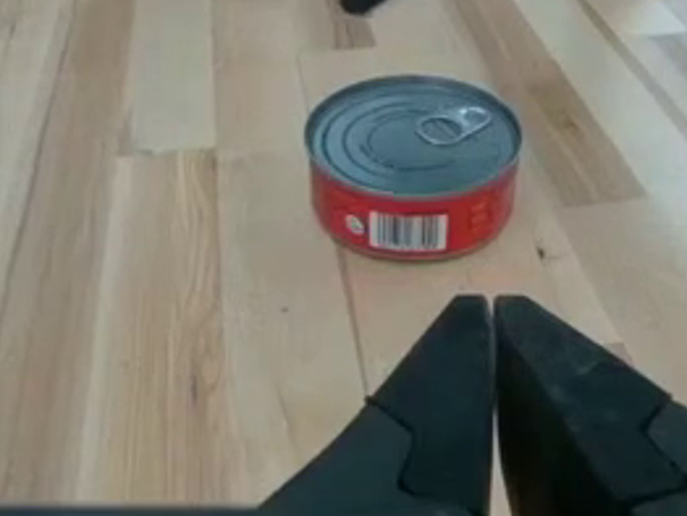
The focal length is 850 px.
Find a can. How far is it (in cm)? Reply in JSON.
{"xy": [410, 137], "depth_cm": 33.6}
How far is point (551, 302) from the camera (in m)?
0.308
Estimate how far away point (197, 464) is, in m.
0.251
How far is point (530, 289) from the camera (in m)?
0.313
